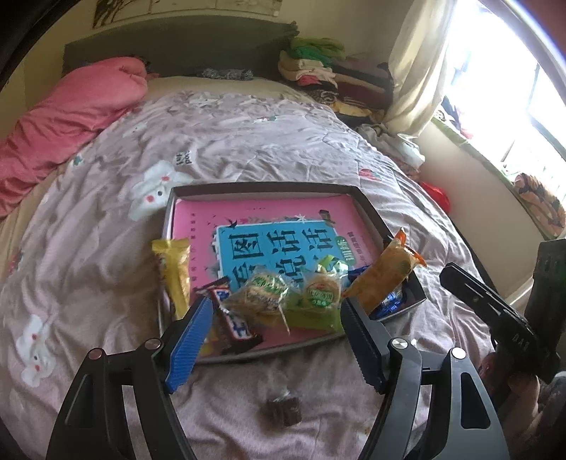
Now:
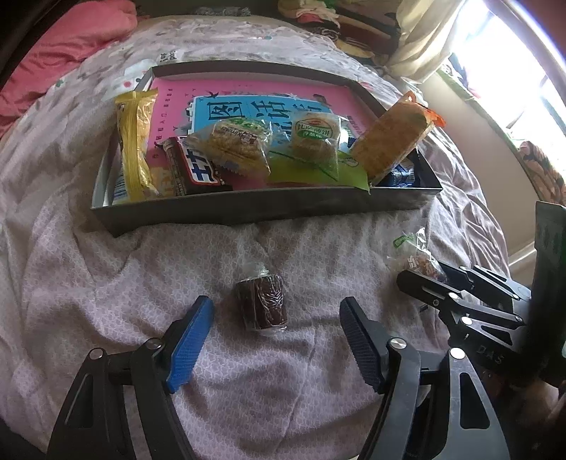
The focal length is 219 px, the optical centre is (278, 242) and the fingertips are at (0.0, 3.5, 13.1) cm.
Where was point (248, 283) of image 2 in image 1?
[278, 402]
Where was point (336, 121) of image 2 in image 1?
[336, 282]
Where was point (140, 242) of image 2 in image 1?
[200, 376]
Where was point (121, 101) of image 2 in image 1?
[159, 251]
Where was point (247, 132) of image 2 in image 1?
[271, 298]
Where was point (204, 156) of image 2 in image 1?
[239, 313]
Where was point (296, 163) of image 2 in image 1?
[308, 318]
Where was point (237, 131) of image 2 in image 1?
[264, 298]
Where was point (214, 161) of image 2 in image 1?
[247, 317]
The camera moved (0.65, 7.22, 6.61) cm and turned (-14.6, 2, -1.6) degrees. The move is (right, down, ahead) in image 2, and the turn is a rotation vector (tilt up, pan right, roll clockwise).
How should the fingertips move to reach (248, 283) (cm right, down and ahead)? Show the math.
In image 1: (278, 402)
Lens distortion: too large to triangulate
Depth ≈ 11.3 cm
Right of the camera = (x - centre x) · depth / focal length = (248 - 278) · 11.3 / 219 = -1.5 cm
Down from the camera = (y - centre y) · depth / focal length = (283 - 242) · 11.3 / 219 = 2.1 cm
From the fingertips = (right, down, depth) - fingertips = (-1.5, 2.1, 11.3) - (0.0, 3.5, 13.1) = (-1.5, -1.4, -1.8) cm
Would the fingertips close on that exact spot? maybe
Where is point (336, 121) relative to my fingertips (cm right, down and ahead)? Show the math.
In image 1: (336, 282)
Lens distortion: too large to triangulate
Depth ≈ 13.2 cm
Right of the camera ≈ 4.0 cm
Down from the camera ≈ -8.5 cm
From the fingertips = (right, down, depth) - fingertips = (4.0, -8.5, 13.2) - (0.0, 3.5, 13.1) = (4.0, -12.0, 0.1) cm
Would the fingertips close on that exact spot? no
